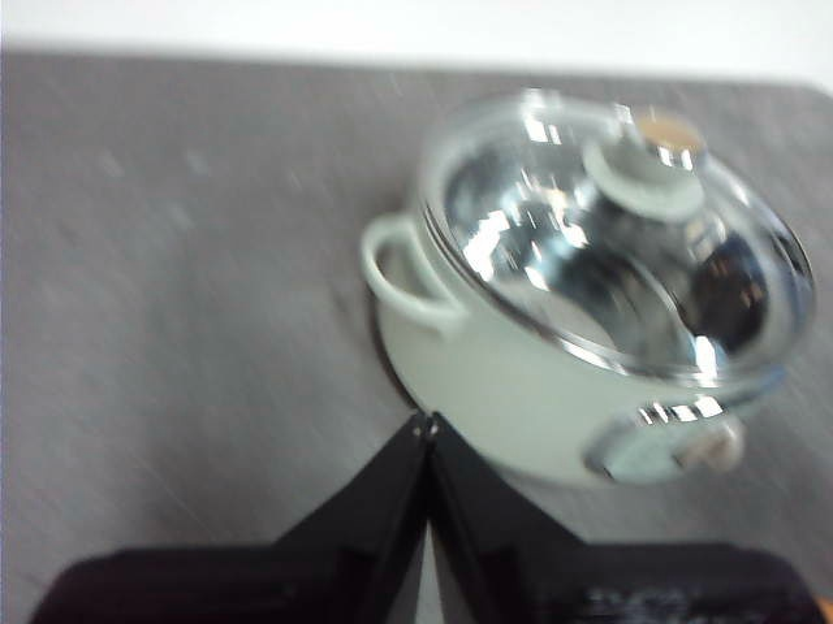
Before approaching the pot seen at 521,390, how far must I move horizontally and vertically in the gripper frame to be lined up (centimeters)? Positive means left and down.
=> (-4.8, 7.2)
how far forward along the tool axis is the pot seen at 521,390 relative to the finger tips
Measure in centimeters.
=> 16.4
